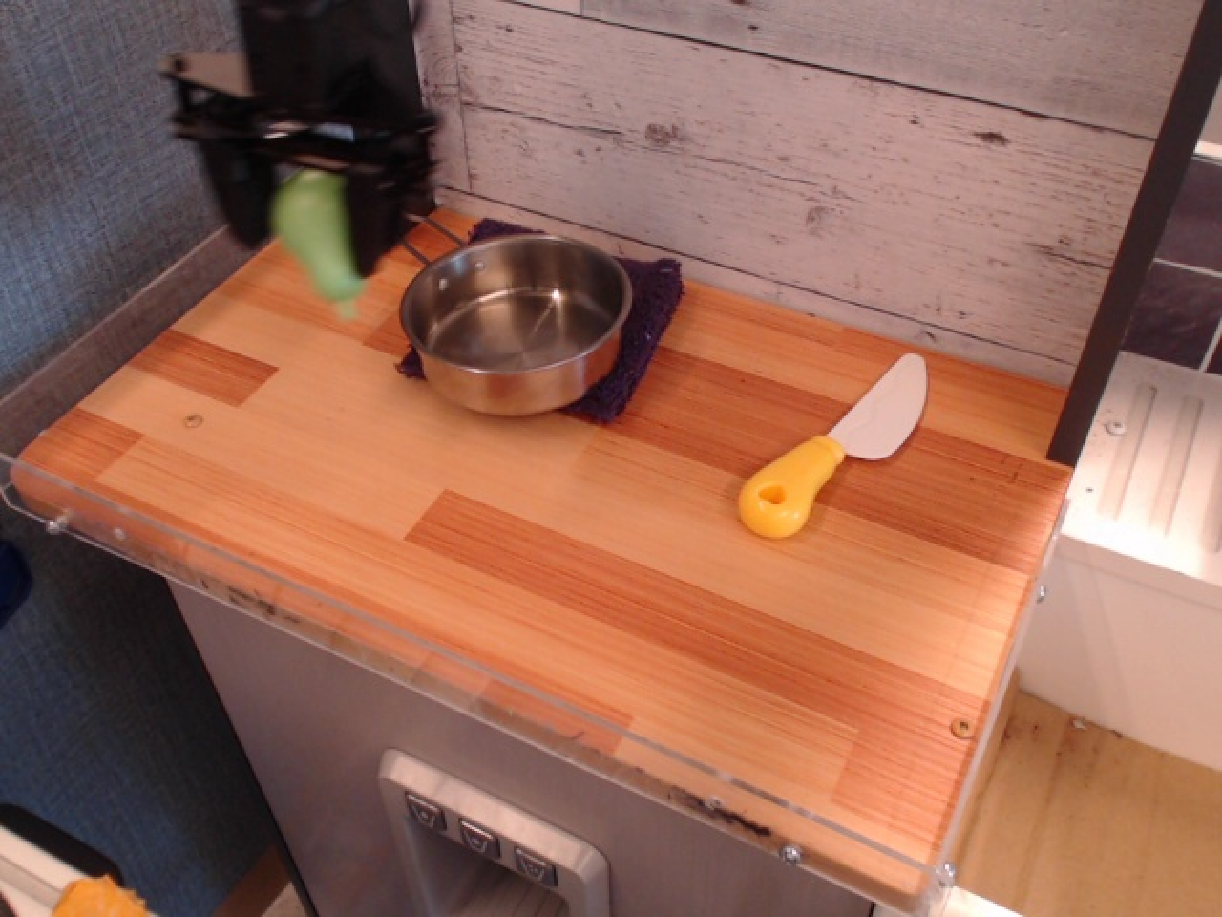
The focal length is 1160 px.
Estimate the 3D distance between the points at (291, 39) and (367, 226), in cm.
6.9
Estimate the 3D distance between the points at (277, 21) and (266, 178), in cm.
8.1
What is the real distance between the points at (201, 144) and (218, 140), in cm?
0.8
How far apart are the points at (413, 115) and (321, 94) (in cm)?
3.1
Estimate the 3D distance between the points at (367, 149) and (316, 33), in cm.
4.5
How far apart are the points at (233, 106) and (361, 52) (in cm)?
5.0
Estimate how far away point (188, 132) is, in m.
0.424
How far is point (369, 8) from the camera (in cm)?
40.8
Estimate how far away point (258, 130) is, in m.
0.418
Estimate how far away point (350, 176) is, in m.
0.405
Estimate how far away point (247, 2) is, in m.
0.362
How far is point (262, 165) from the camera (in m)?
0.438
